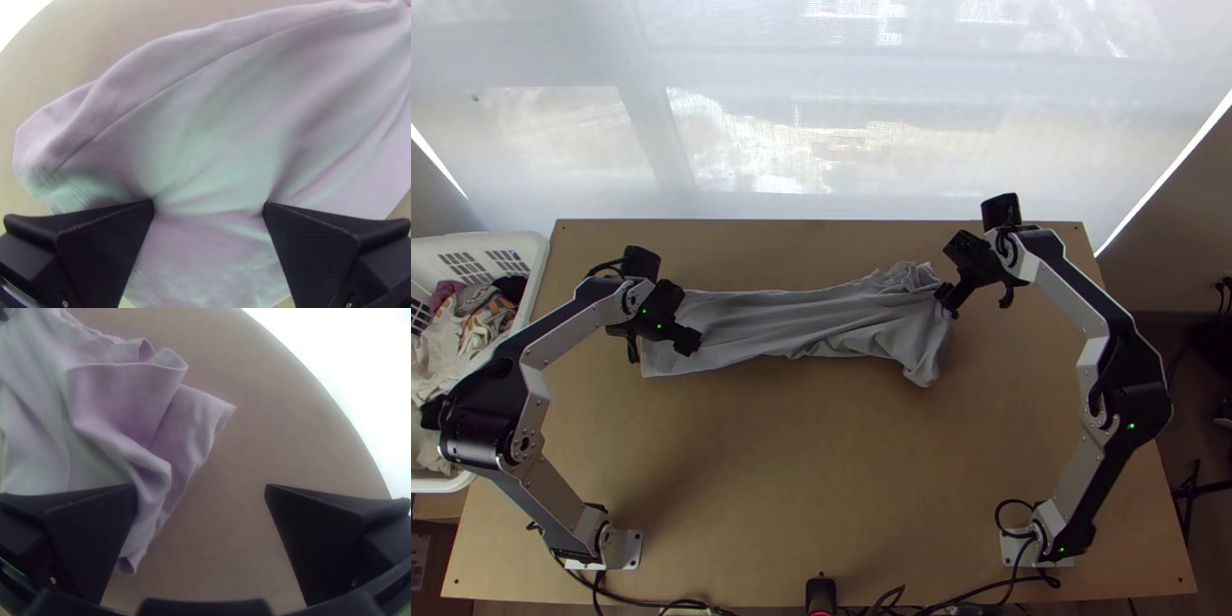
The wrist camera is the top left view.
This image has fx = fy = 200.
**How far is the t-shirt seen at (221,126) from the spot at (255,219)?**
55mm.

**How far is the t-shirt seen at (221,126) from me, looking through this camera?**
102mm.

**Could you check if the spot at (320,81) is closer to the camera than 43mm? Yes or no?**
No.

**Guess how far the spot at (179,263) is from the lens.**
100mm.

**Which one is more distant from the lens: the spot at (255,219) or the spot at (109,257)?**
The spot at (255,219).

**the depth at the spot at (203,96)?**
99mm.

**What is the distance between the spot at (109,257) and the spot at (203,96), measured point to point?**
88mm.

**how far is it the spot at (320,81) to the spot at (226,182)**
86mm.

